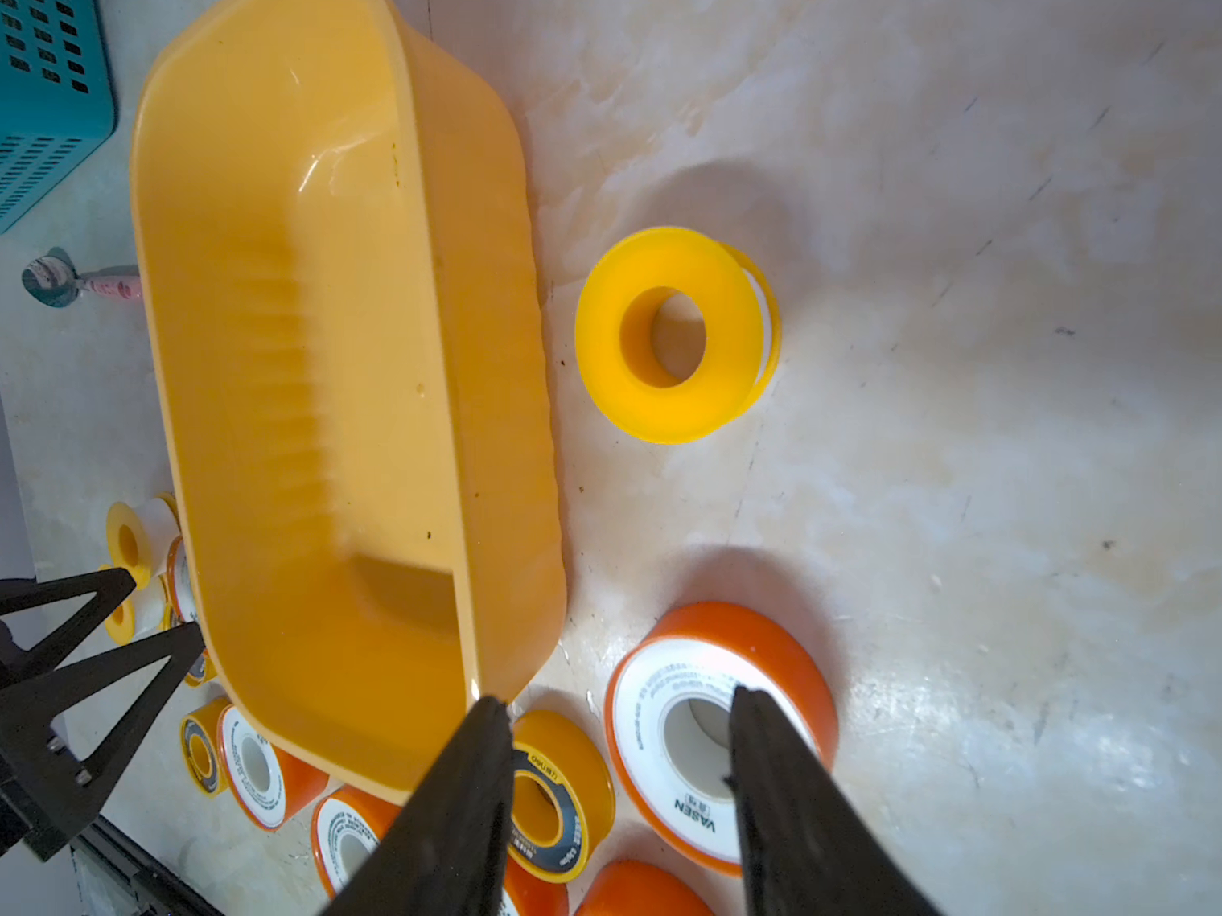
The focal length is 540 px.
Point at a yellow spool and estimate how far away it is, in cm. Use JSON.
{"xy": [663, 264], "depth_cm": 15.4}
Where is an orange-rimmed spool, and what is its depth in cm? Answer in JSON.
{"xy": [711, 649], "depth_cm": 16.5}
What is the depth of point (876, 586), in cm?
16.1
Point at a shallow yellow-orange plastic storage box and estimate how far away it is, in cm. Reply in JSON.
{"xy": [330, 170], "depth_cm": 25.1}
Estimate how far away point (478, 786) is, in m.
0.077
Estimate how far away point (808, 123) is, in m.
0.155
